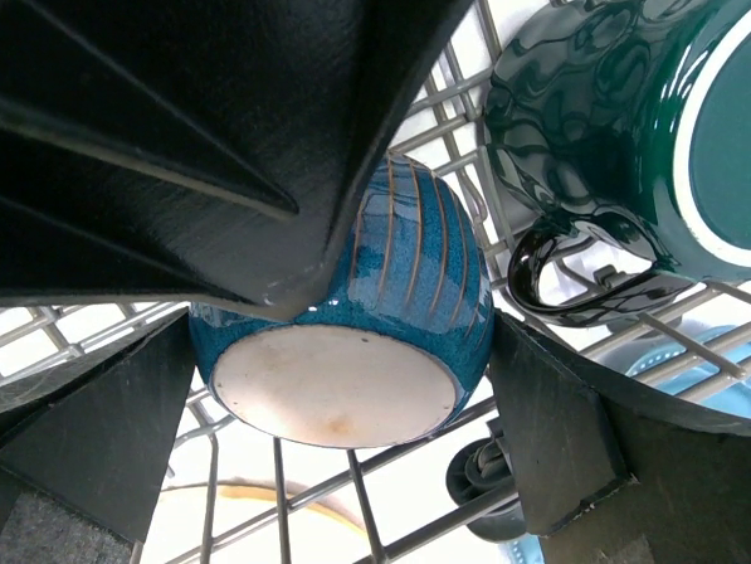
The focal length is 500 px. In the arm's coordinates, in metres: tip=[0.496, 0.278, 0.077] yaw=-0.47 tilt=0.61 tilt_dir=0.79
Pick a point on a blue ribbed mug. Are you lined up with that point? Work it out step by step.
Blue ribbed mug: at (383, 361)
Spot straight below the gripper: (340, 320)
Offset right in the picture ≈ 0.004 m
Offset up in the picture ≈ 0.005 m (measured in the arm's xy plane; from this camera angle, the point appears below the landing spot)
Picture right, in the arm's axes = (cos(yaw), sin(yaw)) = (cos(-0.47), sin(-0.47)) = (0.892, -0.453)
Picture up, in the arm's axes = (-sin(yaw), cos(yaw)) = (0.453, 0.892)
Move = offset right * picture right + offset up * picture up = 0.004 * (0.892, -0.453) + 0.005 * (0.453, 0.892) = (0.006, 0.003) m
Goal = tip + move = (0.496, 0.278) + (0.006, 0.003) = (0.502, 0.281) m
Distance to move = sqrt(0.006^2 + 0.003^2) = 0.007 m
Lined up (within 0.02 m)? 0.007 < 0.02, so yes
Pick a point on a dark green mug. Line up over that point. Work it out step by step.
Dark green mug: at (618, 120)
Spot straight below the gripper: (340, 320)
Offset right in the picture ≈ 0.069 m
Offset up in the picture ≈ 0.059 m
Picture right, in the arm's axes = (cos(yaw), sin(yaw)) = (cos(-0.47), sin(-0.47)) = (0.892, -0.453)
Picture up, in the arm's axes = (-sin(yaw), cos(yaw)) = (0.453, 0.892)
Move = offset right * picture right + offset up * picture up = 0.069 * (0.892, -0.453) + 0.059 * (0.453, 0.892) = (0.088, 0.021) m
Goal = tip + move = (0.496, 0.278) + (0.088, 0.021) = (0.584, 0.299) m
Distance to move = sqrt(0.088^2 + 0.021^2) = 0.090 m
Lined up before the move (within 0.02 m)? 0.090 >= 0.02, so no
